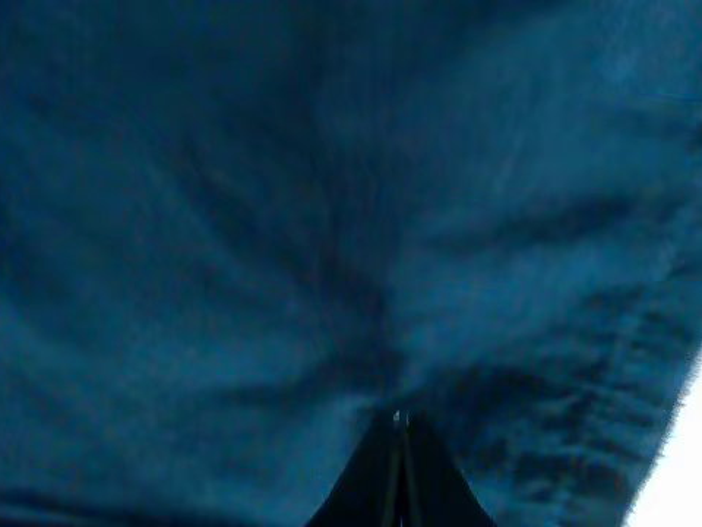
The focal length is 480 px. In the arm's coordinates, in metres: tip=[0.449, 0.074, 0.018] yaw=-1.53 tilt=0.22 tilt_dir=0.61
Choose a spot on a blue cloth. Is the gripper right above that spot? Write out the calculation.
Blue cloth: pixel (310, 212)
Where the gripper would land: (409, 383)
Gap right in the image ≈ -0.022 m
Gap up in the image ≈ 0.042 m
Image right, in the arm's axes = (cos(yaw), sin(yaw)) = (cos(-1.53), sin(-1.53)) = (0.041, -0.999)
Image up, in the arm's axes = (-sin(yaw), cos(yaw)) = (0.999, 0.041)
Move = gap right * image right + gap up * image up = -0.022 * (0.041, -0.999) + 0.042 * (0.999, 0.041) = (0.041, 0.024) m
Goal = tip + move = (0.449, 0.074) + (0.041, 0.024) = (0.490, 0.098) m
Length of the move = sqrt(0.041^2 + 0.024^2) = 0.048 m
Lined up (within 0.02 m)? 0.048 >= 0.02, so no
